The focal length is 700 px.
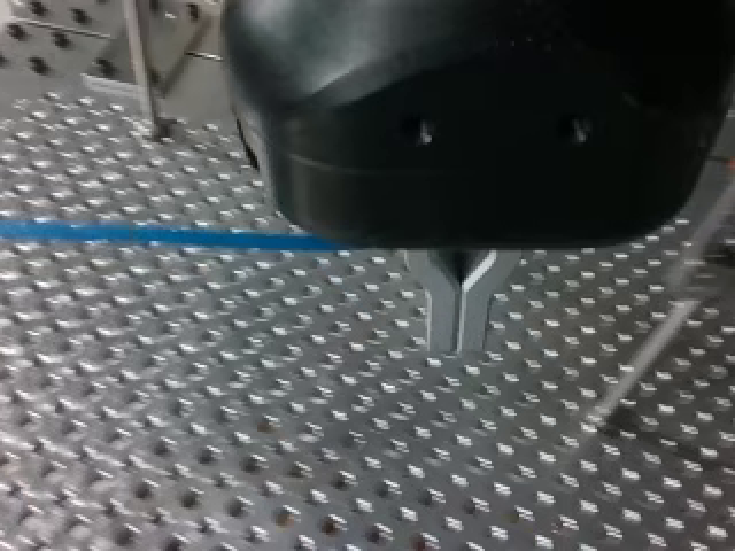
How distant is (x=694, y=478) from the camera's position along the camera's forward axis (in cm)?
32.3

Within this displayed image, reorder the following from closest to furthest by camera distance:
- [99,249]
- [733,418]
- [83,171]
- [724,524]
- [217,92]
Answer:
[724,524] → [733,418] → [99,249] → [83,171] → [217,92]

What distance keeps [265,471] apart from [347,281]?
0.114m

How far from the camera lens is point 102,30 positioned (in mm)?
495

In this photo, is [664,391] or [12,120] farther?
[12,120]

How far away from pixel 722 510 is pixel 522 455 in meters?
0.095

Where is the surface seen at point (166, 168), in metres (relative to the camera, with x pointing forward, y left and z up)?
(0.418, 0.117, 0.062)

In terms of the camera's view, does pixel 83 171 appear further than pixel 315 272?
Yes

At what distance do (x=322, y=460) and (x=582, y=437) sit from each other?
0.409 ft

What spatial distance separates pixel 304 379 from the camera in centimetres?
34.2

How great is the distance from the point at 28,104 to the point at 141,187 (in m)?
0.099

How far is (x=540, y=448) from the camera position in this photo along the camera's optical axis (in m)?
0.325

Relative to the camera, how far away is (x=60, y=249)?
0.374m

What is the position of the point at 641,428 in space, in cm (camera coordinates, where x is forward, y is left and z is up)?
(33.7, -13.5, -7.5)

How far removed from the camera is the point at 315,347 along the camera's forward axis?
349 millimetres

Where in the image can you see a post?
(660, 334)

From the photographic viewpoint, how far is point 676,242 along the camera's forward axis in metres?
0.420

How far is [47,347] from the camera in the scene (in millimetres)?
336
